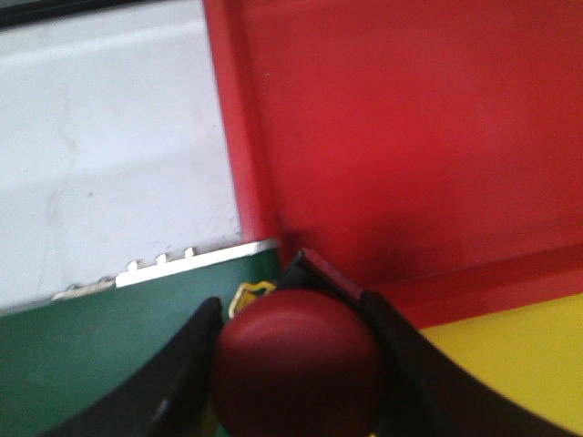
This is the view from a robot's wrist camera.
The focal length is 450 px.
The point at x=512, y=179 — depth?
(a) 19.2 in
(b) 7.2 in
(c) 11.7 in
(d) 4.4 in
c
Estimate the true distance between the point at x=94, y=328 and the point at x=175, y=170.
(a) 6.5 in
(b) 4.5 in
b
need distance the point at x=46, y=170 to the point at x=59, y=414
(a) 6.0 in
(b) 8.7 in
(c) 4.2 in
a
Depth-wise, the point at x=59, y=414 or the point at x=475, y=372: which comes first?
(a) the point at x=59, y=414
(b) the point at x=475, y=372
a
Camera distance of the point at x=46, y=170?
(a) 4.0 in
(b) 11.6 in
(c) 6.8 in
b
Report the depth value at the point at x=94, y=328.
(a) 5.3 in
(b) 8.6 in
b
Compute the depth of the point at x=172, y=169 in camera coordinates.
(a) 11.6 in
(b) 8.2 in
a
